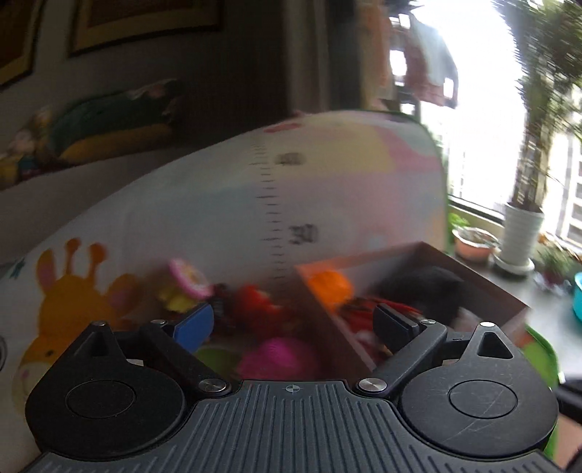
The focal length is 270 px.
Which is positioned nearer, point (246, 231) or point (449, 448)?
point (449, 448)

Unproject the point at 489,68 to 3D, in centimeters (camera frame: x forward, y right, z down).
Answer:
(127.4, 144.0, -125.1)

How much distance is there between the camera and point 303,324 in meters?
0.264

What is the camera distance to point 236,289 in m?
0.322

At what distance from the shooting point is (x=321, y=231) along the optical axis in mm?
341

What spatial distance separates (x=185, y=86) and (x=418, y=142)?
782 millimetres

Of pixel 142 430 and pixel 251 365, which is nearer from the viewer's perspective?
pixel 142 430

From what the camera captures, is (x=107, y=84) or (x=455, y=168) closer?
(x=107, y=84)

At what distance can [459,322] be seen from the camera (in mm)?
224

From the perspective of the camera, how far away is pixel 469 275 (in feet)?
0.889

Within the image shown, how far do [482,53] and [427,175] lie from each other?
6.379ft

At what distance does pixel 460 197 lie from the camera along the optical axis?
2025mm

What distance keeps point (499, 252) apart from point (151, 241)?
1844 mm

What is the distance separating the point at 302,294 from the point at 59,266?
0.318 meters

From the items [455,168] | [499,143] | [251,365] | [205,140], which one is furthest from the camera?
[455,168]

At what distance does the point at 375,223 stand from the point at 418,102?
2.400 m

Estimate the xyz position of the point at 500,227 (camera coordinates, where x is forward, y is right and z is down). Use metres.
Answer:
(1.590, 1.552, -0.101)

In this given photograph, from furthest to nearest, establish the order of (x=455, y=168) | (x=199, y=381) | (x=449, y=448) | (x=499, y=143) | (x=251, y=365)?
(x=455, y=168) > (x=499, y=143) > (x=251, y=365) > (x=199, y=381) > (x=449, y=448)

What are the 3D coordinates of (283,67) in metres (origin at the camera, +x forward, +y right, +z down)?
(0.578, -0.018, -0.431)

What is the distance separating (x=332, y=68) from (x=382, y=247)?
0.505 metres

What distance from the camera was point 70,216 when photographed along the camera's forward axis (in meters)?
0.722

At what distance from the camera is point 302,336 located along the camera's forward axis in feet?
0.815

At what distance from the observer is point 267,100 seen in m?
0.717
